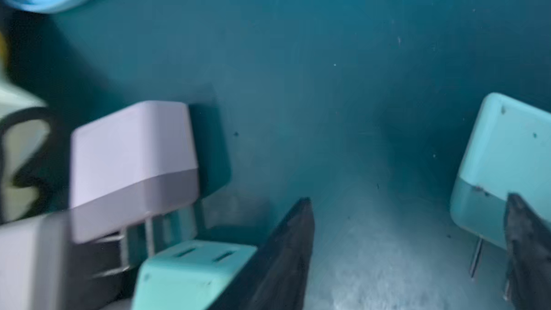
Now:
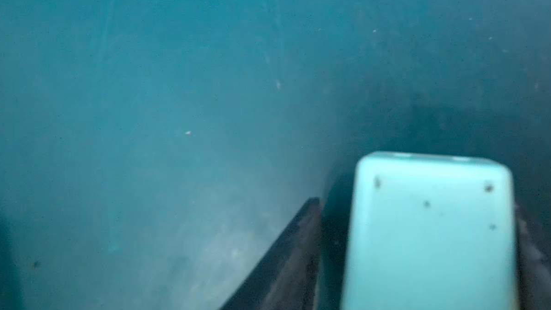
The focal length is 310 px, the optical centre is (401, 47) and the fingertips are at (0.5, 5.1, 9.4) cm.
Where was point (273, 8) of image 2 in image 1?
out of view
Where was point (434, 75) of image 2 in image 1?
[518, 49]
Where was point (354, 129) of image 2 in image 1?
[452, 80]
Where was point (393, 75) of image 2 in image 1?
[485, 44]
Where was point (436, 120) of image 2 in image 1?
[515, 83]
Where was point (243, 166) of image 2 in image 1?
[370, 92]
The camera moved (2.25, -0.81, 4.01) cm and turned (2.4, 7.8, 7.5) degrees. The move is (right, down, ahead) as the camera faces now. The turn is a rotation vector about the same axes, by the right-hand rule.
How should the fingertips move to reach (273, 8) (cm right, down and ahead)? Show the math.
Same point in image 1: out of view, so can't triangulate
Estimated depth ≈ 11.8 cm
Right of the camera = (x - centre x) · depth / focal length = (273 - 401) · 11.8 / 310 = -4.9 cm
Down from the camera = (y - centre y) · depth / focal length = (8 - 47) · 11.8 / 310 = -1.5 cm
From the fingertips = (right, down, depth) - fingertips = (-4.9, -1.5, 11.8) - (0.5, 5.1, 9.4) = (-5.4, -6.6, 2.4) cm
Between the fingers? no
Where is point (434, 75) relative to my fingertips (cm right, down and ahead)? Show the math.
Same point in image 1: (518, 49)
Lens distortion: small
Without the rotation = (518, 49) rotated by (-2.4, -7.8, -7.5) degrees = (472, 50)
Parallax in x = 472 - 434 = 38 px
Pixels from centre = 472 - 401 = 71 px
Depth = (focal length · move right - pixels from centre · move ahead) / parallax = (310 · 2.25 - 71 · 4.01) / 38 = (697.5 - 284.71) / 38 = 412.79 / 38 = 10.9 cm
Right of the camera = (x - centre x) · depth / focal length = (434 - 401) · 10.9 / 310 = 1.2 cm
Down from the camera = (y - centre y) · depth / focal length = (75 - 47) · 10.9 / 310 = 1.0 cm
From the fingertips = (right, down, depth) - fingertips = (1.2, 1.0, 10.9) - (0.5, 5.1, 9.4) = (0.7, -4.1, 1.5) cm
Between the fingers? no
